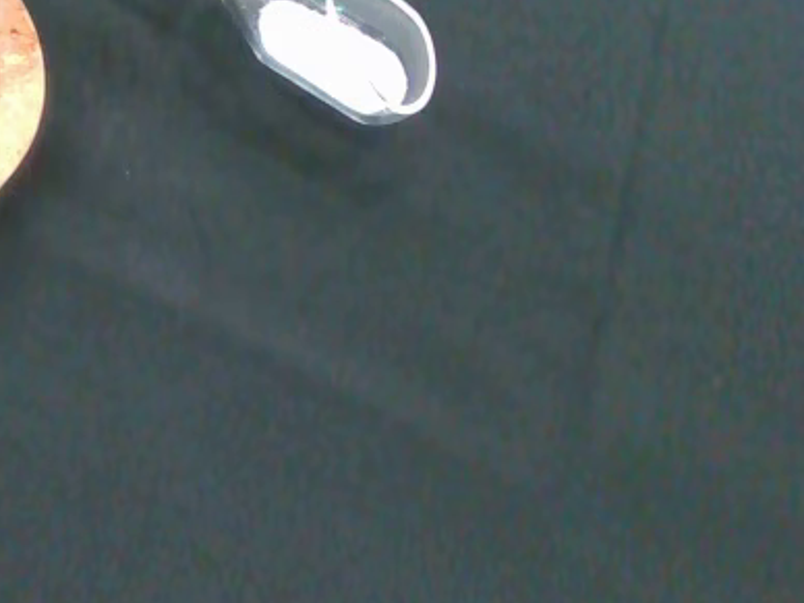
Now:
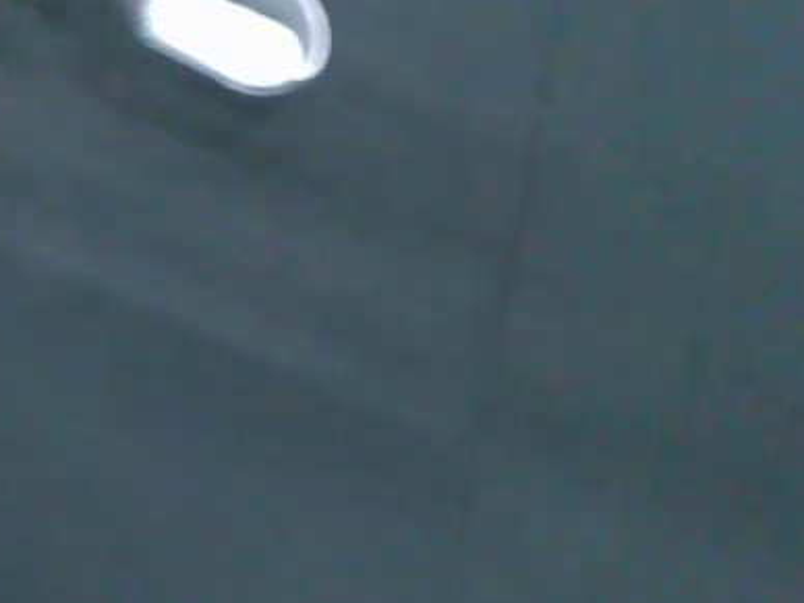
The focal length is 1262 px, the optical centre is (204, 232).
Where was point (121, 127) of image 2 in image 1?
[228, 149]
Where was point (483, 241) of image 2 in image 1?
[575, 280]
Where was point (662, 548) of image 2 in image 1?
[732, 600]
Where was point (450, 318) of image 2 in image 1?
[542, 360]
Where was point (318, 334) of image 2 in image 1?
[416, 374]
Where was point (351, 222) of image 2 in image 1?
[449, 257]
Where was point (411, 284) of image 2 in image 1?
[505, 324]
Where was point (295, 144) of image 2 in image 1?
[397, 171]
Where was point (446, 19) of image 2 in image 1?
[545, 43]
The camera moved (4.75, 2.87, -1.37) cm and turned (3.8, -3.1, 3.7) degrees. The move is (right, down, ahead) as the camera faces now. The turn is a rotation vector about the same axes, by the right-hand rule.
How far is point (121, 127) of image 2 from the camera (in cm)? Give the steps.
Same point in image 1: (228, 149)
Lens distortion: small
With the camera's turn undone = (228, 149) rotated by (-3.8, 3.1, -3.7) degrees = (294, 229)
Shift in x = 294 - 121 = 173 px
Pixels from centre = 294 - 204 = 90 px
Depth = (focal length * move right - pixels from centre * move ahead) / shift = (1262 * 4.75 - 90 * (-1.37)) / 173 = (5994.5 - (-123.3)) / 173 = 6117.8 / 173 = 35.4 cm
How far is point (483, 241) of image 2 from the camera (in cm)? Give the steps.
Same point in image 1: (575, 280)
Lens distortion: small
With the camera's turn undone = (575, 280) rotated by (-3.8, 3.1, -3.7) degrees = (657, 339)
Shift in x = 657 - 483 = 174 px
Pixels from centre = 657 - 204 = 453 px
Depth = (focal length * move right - pixels from centre * move ahead) / shift = (1262 * 4.75 - 453 * (-1.37)) / 174 = (5994.5 - (-620.61)) / 174 = 6615.11 / 174 = 38.0 cm
